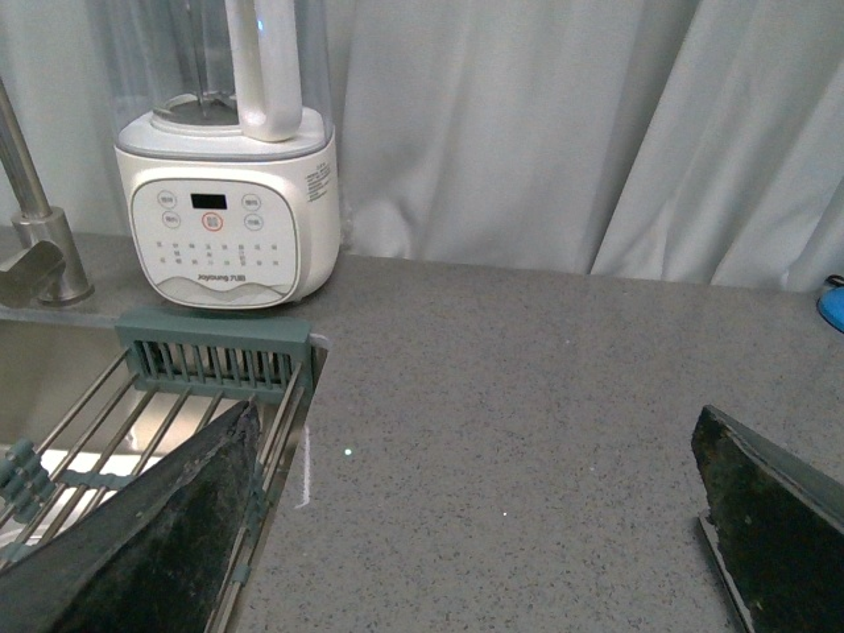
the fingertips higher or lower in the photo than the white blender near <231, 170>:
lower
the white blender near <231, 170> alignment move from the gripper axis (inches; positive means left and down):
+6.8, +1.8
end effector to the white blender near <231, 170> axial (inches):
14.9
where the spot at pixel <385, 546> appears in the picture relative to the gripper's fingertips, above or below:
below
